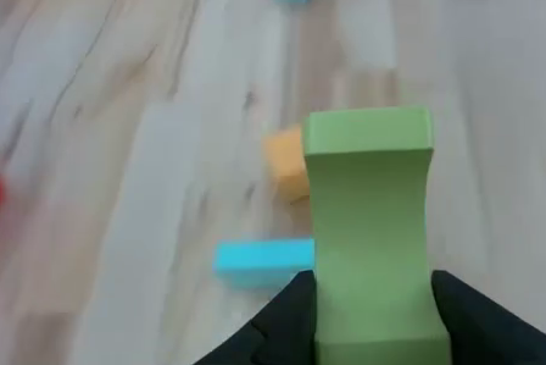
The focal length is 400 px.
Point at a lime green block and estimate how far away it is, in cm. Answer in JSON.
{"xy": [382, 335], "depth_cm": 8.6}
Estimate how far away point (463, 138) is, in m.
0.26
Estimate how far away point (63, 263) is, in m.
0.22
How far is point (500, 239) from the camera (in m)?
0.22
